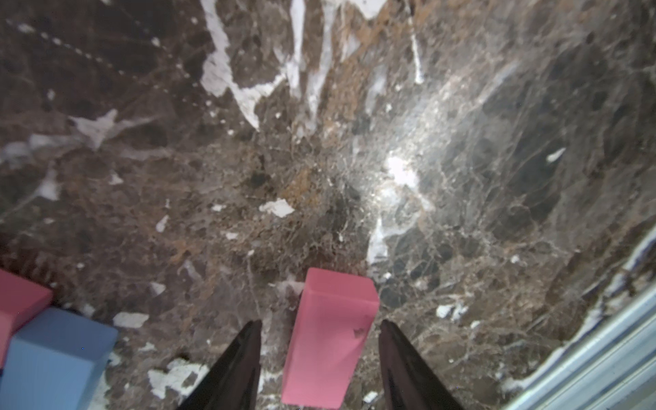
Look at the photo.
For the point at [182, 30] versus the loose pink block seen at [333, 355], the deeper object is the loose pink block seen at [333, 355].
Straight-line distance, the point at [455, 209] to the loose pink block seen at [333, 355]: 3.0 inches.
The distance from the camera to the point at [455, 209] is 3.7 inches.
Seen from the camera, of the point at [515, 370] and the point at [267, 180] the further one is the point at [515, 370].
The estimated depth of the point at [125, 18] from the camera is 2.6 inches.
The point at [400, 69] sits 3.0 inches from the camera.
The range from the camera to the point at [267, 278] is 3.9 inches.
